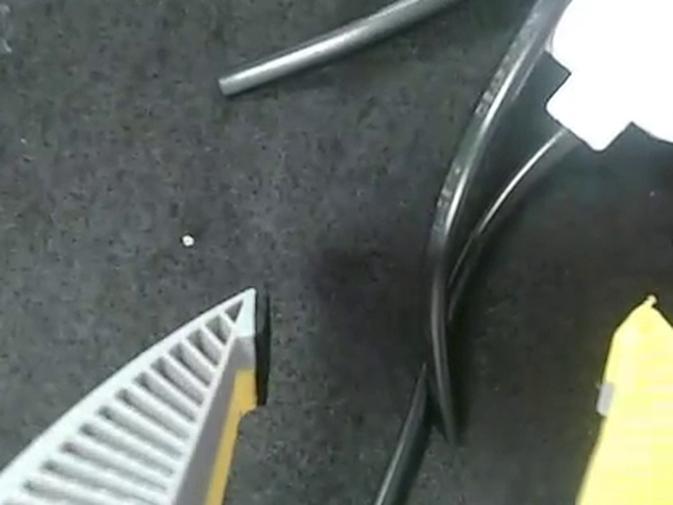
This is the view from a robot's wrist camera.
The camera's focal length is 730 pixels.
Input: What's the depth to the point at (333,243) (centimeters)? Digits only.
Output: 14.0
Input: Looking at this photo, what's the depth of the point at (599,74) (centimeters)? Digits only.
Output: 11.5
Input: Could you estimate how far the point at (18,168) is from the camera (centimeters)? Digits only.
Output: 14.5
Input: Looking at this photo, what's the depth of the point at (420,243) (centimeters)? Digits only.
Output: 13.8
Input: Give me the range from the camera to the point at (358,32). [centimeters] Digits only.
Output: 13.1
